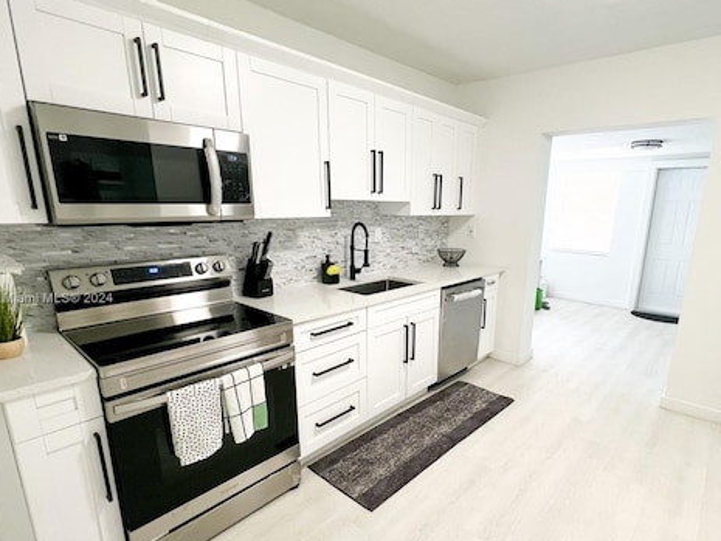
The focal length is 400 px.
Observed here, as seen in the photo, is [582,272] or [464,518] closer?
[464,518]

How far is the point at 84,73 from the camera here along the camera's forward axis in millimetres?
1694

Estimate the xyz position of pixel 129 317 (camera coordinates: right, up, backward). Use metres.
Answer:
(-1.04, -0.23, -1.98)

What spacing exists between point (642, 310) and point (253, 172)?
580 centimetres

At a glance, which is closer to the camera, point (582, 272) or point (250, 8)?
point (250, 8)

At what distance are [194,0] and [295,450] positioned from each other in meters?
2.36

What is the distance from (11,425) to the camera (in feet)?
4.55

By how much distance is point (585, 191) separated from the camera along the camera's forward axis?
595cm

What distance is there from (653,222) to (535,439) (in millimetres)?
4584

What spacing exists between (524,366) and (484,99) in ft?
8.09

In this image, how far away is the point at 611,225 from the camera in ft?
18.6

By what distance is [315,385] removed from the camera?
2.18 metres

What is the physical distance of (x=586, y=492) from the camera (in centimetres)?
193

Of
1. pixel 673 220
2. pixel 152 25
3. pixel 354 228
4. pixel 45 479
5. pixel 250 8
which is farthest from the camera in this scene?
pixel 673 220

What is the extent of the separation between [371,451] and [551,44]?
292 cm

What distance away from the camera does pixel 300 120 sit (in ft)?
7.63

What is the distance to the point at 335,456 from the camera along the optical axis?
235 cm

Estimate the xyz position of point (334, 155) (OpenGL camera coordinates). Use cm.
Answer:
(-14, 68, -251)

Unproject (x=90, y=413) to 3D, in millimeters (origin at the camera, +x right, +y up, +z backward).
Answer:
(-942, -517, -1520)

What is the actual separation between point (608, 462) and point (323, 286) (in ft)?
7.02

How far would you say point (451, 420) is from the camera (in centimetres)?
266

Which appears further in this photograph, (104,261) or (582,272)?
(582,272)

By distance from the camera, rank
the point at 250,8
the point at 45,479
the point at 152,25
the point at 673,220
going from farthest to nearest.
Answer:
the point at 673,220, the point at 250,8, the point at 152,25, the point at 45,479
